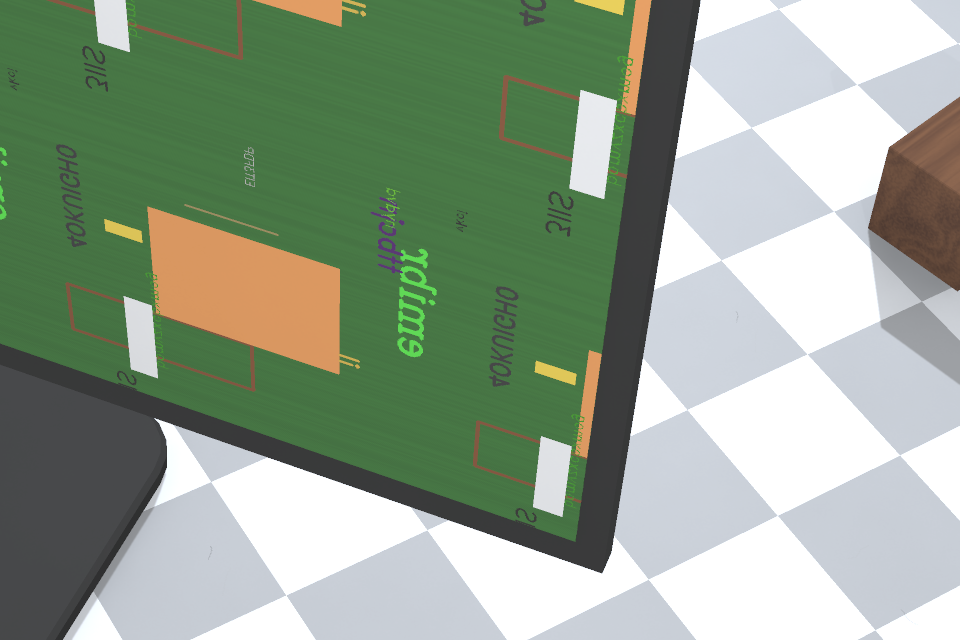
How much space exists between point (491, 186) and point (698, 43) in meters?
0.466

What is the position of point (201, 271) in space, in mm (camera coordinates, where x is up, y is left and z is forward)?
(13, 76, 606)

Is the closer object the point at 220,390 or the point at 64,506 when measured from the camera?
the point at 220,390

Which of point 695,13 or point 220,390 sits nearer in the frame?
point 695,13

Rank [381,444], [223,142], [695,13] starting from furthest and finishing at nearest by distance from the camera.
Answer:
[381,444] > [223,142] > [695,13]

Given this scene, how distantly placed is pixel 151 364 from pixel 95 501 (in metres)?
0.160

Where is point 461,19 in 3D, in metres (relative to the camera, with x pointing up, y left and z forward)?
(0.068, 0.004, 0.506)

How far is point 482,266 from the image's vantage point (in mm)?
562

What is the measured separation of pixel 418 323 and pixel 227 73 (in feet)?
0.283

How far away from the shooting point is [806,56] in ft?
3.234

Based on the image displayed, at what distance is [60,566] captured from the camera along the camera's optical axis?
0.771m

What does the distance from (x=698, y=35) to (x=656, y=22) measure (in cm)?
51.2

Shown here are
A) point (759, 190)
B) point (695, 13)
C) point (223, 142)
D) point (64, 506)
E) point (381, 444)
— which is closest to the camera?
point (695, 13)

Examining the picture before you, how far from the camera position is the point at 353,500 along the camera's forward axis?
80.9cm

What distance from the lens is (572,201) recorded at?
1.752 feet

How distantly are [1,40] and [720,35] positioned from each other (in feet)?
1.586

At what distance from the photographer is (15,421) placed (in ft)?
2.666

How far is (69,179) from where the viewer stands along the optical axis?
1.967 feet

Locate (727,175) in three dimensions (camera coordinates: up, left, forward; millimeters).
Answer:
(60, -104, 933)

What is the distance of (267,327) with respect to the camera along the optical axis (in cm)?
61.3

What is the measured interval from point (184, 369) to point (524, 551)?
0.653 ft

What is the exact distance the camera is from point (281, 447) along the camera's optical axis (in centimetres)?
65.1
